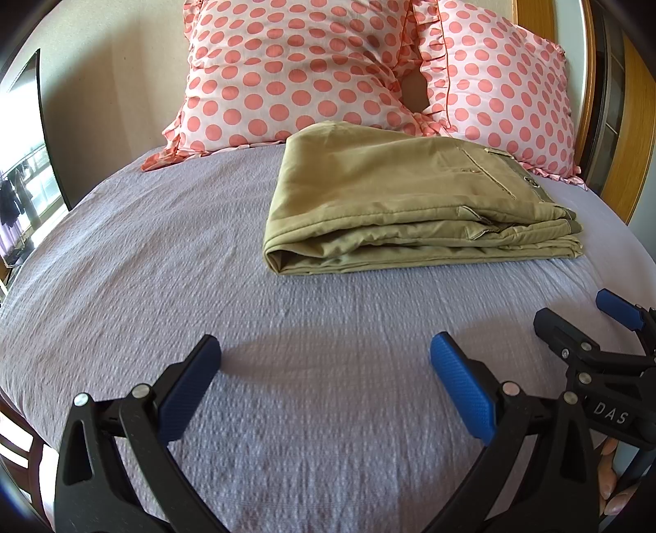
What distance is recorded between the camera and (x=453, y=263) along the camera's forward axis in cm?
15.7

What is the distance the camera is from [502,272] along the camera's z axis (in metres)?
0.151

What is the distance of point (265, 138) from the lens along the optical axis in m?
0.342

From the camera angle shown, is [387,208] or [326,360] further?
[387,208]

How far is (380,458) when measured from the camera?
0.078 meters

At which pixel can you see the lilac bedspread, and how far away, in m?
(164, 267), 0.156 m

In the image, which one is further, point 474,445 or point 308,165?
point 308,165

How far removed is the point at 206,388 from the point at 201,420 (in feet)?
0.059

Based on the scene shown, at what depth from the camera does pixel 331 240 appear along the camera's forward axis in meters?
0.141

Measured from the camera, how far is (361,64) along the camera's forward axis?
1.099 ft

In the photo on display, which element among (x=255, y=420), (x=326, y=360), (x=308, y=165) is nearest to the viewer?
(x=255, y=420)

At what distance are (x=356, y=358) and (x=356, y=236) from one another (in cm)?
6.6

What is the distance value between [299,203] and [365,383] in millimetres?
116

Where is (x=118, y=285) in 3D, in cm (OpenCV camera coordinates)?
(-15.7, 1.3, 14.0)

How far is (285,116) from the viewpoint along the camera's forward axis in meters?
0.325

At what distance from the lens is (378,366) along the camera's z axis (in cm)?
10.8

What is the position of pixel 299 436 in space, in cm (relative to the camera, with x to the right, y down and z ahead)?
(-1.1, 6.9, 8.5)

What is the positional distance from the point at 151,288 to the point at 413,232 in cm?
17.3

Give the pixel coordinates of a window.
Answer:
(25, 185)
